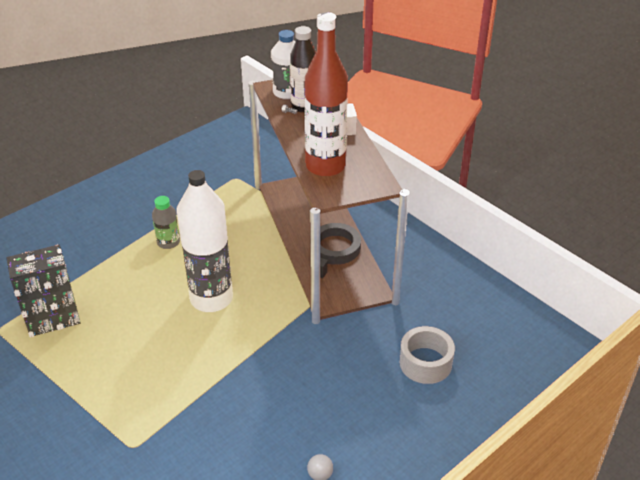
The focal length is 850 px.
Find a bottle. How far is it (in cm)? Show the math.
Pixel: (326, 104)
Edges: (305, 94), (347, 94)
Size in the image = 347 - 305 = 42 px
Actual size ~ 7.3 cm
Depth = focal length * actual size / size in the image = 850 * 7.3 / 42 = 147.7 cm
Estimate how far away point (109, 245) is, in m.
1.860
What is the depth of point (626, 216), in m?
3.014
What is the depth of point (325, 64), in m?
1.441
